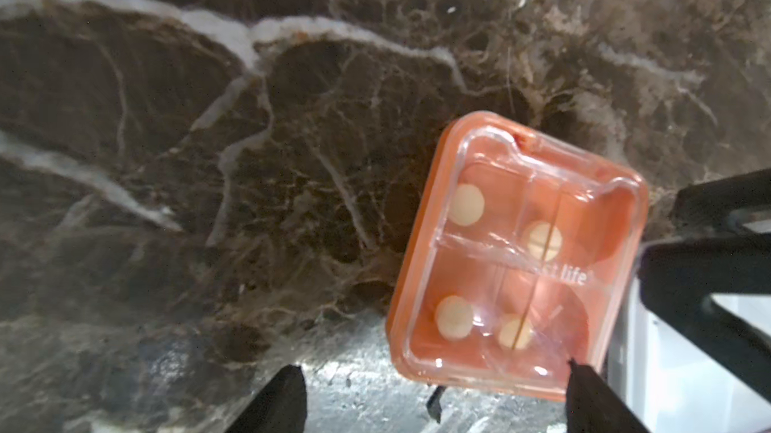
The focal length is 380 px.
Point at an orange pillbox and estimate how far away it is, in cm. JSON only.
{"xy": [531, 216], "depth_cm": 11.3}
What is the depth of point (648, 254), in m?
0.098
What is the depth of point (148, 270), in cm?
9.7
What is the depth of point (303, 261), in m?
0.107
